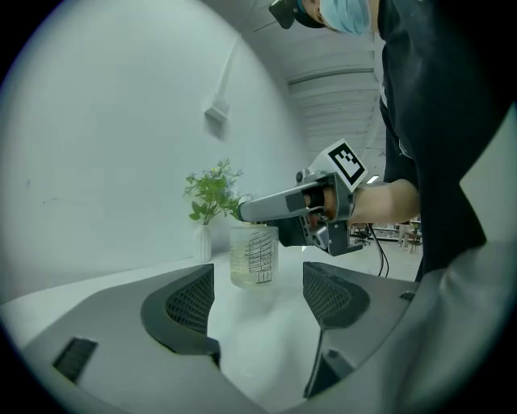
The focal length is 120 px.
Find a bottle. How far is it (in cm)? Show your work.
Position in the image: (254, 256)
Opposite edges: (229, 255), (277, 256)
Size in pixels = sqrt((277 - 229)**2 + (256 - 255)**2) = 48 px
Physical size ~ 6.0 cm
Depth = focal length * physical size / size in pixels = 120 * 6.0 / 48 = 15.0 cm
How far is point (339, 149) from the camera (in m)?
0.144
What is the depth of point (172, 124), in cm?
30.2
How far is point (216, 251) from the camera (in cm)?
47.9
